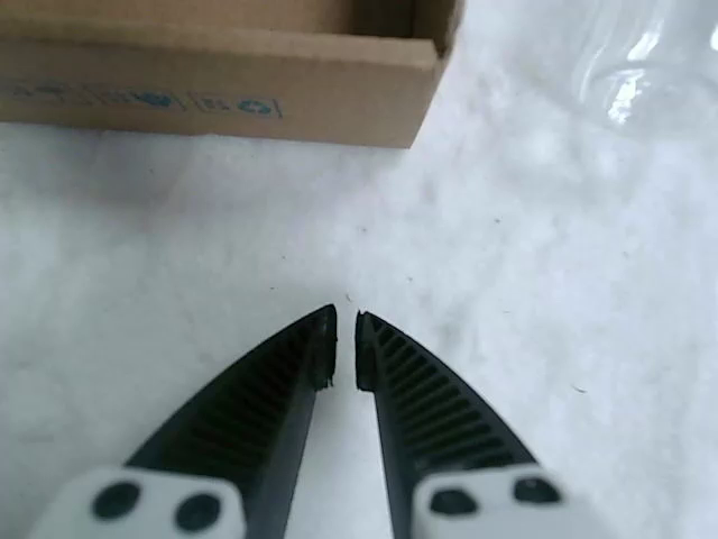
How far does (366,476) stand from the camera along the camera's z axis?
0.464ft

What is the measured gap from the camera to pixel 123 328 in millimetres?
146

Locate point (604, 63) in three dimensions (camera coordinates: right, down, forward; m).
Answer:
(0.070, -0.061, 0.150)

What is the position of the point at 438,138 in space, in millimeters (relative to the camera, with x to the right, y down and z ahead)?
(21, -39, 149)

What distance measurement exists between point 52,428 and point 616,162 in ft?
0.586

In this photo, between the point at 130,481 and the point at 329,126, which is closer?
the point at 130,481

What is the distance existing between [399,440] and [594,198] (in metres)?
0.097

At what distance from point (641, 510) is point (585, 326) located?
5.2 cm

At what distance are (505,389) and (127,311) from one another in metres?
0.110

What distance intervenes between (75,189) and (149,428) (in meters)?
0.073

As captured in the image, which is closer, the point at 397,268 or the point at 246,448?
the point at 246,448

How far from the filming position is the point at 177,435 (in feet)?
0.288

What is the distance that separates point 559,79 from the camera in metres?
0.151

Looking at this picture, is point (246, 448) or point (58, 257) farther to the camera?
point (58, 257)

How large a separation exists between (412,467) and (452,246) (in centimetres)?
7.6

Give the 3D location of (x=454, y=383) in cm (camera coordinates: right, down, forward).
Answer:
(1.8, 2.4, 10.5)

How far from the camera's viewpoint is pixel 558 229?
147 millimetres

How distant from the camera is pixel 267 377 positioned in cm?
10.7

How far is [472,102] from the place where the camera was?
0.494ft

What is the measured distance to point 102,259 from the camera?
147 mm

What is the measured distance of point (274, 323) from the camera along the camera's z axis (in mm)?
146
